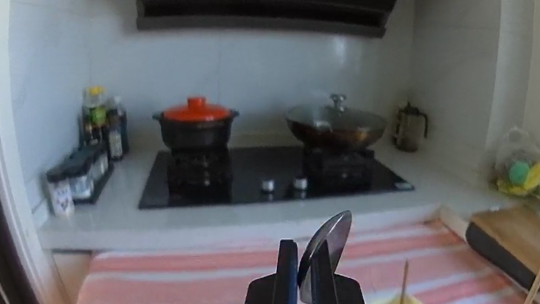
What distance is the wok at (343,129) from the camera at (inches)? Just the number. 35.4
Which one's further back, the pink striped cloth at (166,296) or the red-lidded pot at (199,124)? red-lidded pot
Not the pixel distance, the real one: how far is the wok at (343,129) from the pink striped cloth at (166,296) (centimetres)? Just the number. 60.7
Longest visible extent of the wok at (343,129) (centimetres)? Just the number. 29.8
